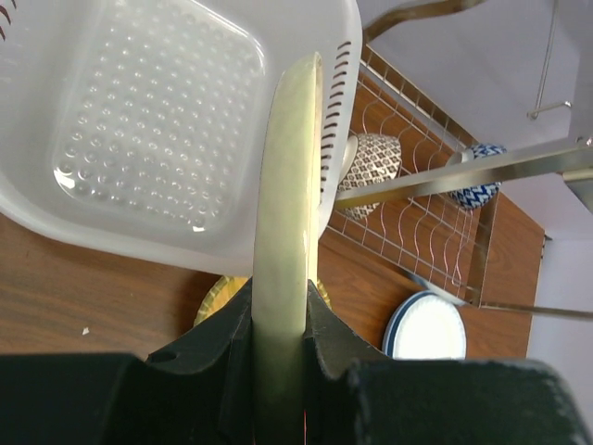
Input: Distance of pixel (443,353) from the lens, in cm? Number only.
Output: 62.1
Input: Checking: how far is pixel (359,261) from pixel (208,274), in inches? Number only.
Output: 9.4
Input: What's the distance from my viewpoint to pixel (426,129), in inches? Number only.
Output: 24.2
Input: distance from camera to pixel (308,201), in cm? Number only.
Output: 9.8
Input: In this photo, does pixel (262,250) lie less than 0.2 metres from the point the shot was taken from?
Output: yes
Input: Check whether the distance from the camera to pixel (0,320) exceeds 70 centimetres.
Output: no
